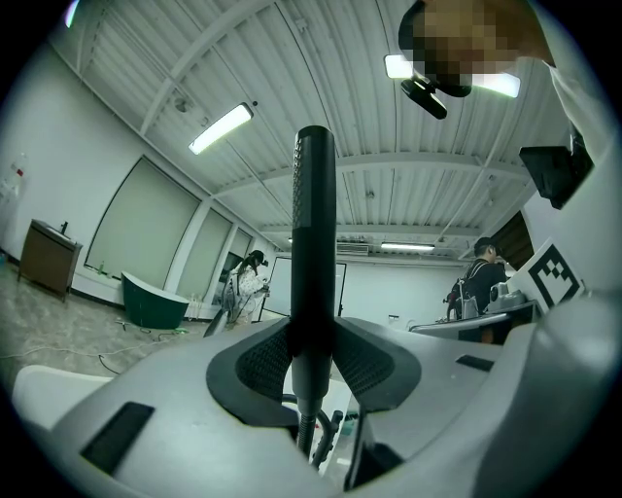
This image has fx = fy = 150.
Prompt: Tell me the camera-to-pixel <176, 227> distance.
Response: 298 cm

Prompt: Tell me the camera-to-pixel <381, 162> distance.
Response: 197 cm

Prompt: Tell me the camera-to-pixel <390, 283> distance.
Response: 490 cm

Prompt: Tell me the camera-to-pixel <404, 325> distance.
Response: 423 cm

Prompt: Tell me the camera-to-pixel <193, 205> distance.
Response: 336 cm

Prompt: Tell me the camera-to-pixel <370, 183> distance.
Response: 276 cm

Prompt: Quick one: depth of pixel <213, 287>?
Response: 389 cm

